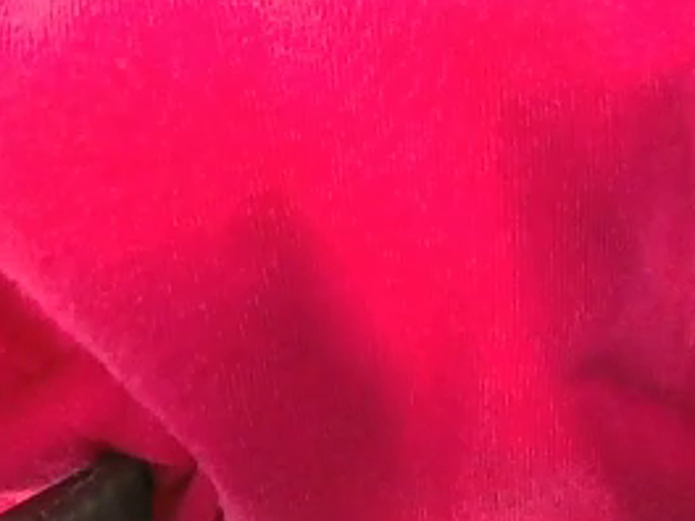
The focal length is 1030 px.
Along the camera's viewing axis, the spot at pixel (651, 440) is 127 mm out.
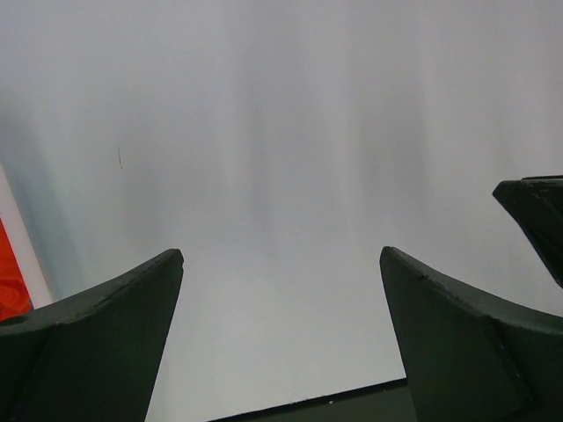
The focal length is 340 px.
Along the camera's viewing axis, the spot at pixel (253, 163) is 415 mm out.
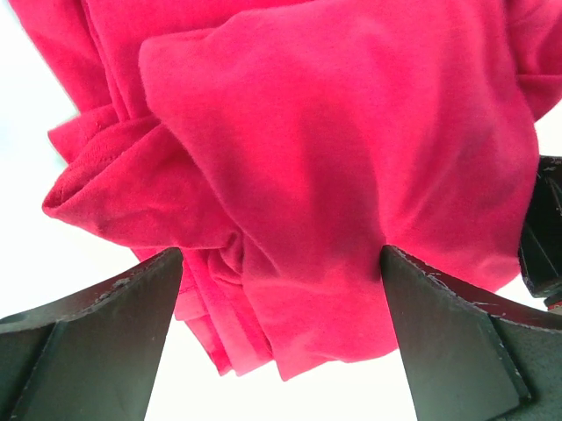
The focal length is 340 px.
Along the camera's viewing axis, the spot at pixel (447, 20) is 129 mm out.
